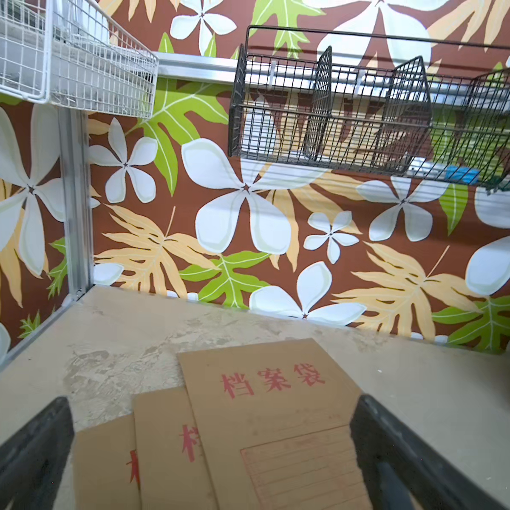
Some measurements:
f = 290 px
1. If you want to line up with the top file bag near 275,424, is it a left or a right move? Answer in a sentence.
For alignment with the top file bag near 275,424, the direction of travel is right.
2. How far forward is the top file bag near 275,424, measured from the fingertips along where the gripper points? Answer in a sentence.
The remaining forward travel before the fingers are even with the top file bag near 275,424 is 0.151 m.
